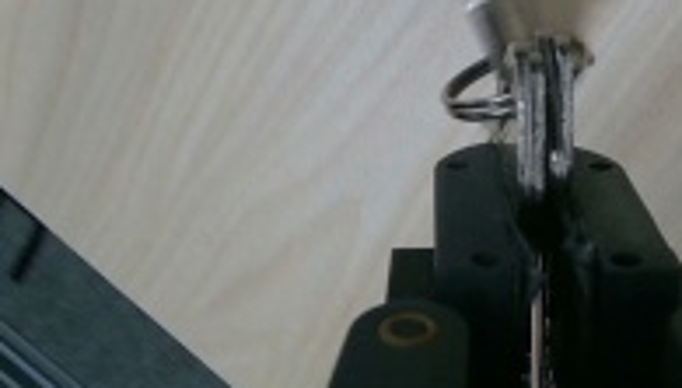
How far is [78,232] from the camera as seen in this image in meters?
0.29

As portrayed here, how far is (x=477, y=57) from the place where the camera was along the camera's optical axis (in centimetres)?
22.1

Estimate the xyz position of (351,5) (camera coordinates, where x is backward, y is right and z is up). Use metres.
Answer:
(-0.232, 0.004, 0.058)

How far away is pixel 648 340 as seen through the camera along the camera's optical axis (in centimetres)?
7.6

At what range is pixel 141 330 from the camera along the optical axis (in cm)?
111.5

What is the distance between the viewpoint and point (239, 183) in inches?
10.26

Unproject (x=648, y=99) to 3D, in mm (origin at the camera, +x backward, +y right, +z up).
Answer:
(-204, 87, 27)

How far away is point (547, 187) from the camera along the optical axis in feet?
0.31

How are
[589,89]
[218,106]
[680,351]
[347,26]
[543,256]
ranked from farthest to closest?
[218,106], [347,26], [589,89], [543,256], [680,351]

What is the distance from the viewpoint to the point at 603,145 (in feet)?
0.69

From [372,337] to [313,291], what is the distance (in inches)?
7.41

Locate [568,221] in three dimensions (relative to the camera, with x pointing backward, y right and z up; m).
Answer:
(-0.089, 0.028, -0.003)

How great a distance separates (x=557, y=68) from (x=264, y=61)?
0.540 ft

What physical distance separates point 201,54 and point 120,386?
3.231 ft

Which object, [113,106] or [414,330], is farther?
[113,106]

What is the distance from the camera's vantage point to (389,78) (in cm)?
23.3

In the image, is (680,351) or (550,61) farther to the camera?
(550,61)

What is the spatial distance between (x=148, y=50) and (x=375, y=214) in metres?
0.09

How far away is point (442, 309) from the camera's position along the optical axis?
0.247ft

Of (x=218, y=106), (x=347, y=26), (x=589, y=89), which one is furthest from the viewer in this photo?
(x=218, y=106)

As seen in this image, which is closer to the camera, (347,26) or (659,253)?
(659,253)

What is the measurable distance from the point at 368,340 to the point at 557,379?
0.03 metres
